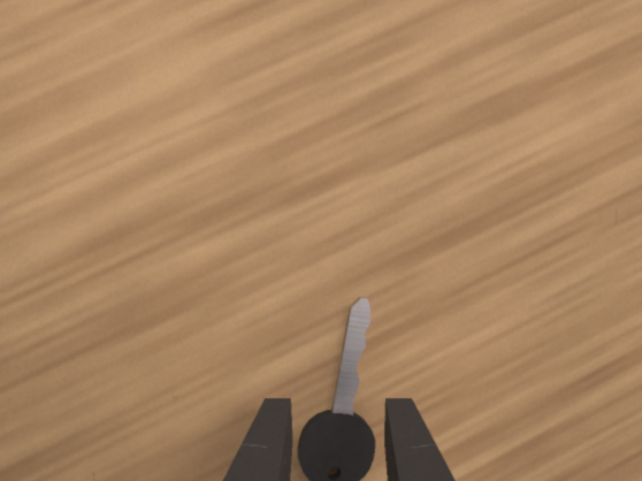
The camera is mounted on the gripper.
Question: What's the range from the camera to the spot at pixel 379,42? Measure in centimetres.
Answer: 16.4cm

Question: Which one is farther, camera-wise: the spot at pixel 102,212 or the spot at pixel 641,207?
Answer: the spot at pixel 641,207

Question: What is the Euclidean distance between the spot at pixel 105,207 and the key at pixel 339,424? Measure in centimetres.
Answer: 8.4cm

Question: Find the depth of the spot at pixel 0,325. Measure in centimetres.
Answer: 15.4cm

